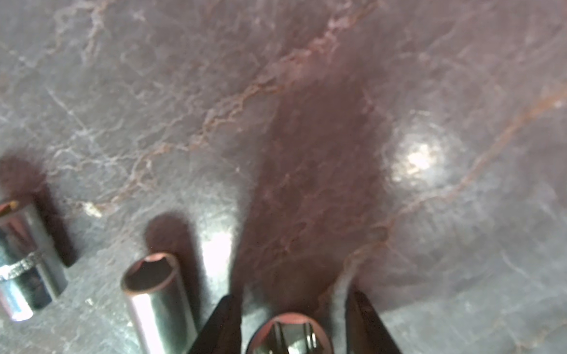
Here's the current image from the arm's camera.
Give an estimate of the distance between the spot at pixel (x=435, y=144) and the spot at pixel (x=218, y=248). In cm, please. Round it.
Answer:
6
In this image, which is closer: the spot at pixel (x=319, y=224) or the spot at pixel (x=288, y=20)?
Answer:
spot at pixel (x=288, y=20)
The spot at pixel (x=474, y=160) is how far from the spot at pixel (x=319, y=224), in cm? Round it.
Answer:
4
